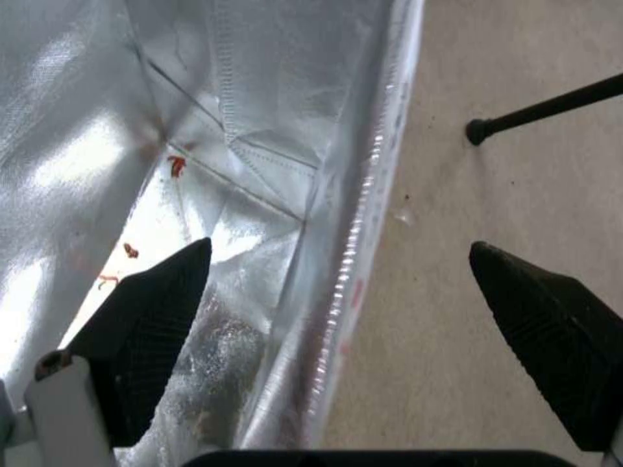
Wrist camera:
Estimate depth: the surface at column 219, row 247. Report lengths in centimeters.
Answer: 34.0
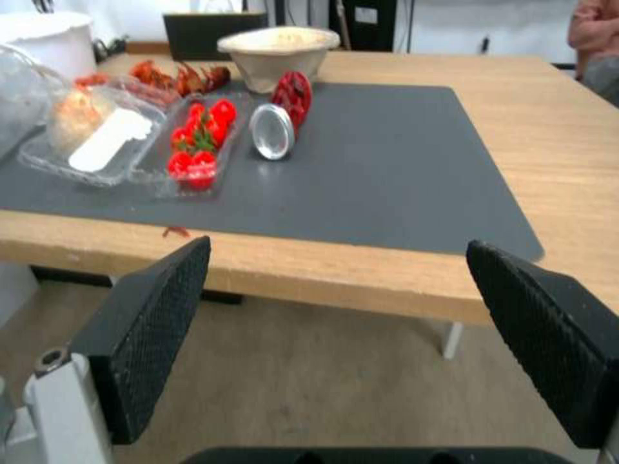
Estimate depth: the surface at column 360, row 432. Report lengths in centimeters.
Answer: 88.8
